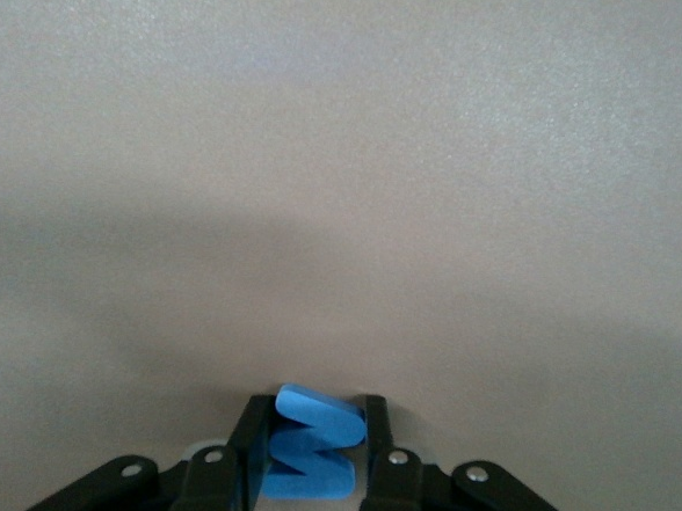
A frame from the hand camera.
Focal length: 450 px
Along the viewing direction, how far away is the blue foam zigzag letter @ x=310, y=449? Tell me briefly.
Depth: 5.4 inches.

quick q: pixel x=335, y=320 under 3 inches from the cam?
no

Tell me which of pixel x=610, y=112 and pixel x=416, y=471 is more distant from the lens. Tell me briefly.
I'd go with pixel x=610, y=112.

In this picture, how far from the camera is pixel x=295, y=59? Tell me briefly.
I'd say 5.1 inches.

